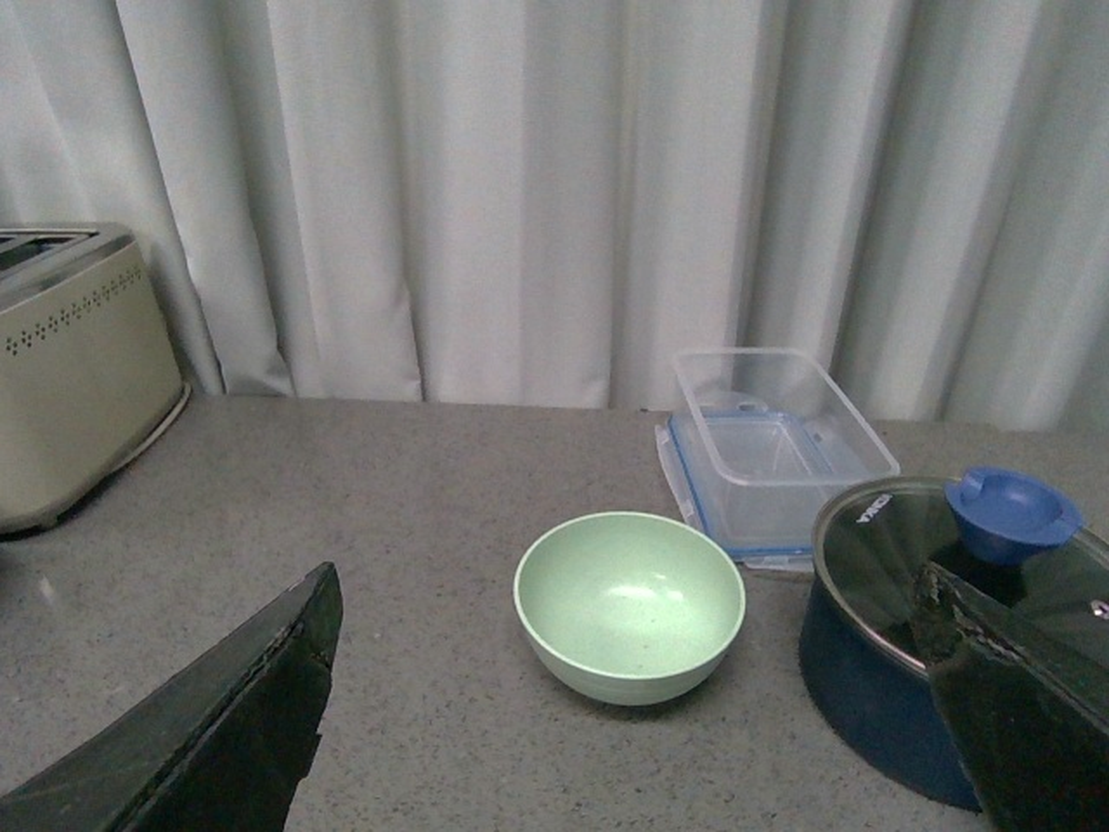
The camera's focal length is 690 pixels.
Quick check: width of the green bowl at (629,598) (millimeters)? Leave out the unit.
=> 129
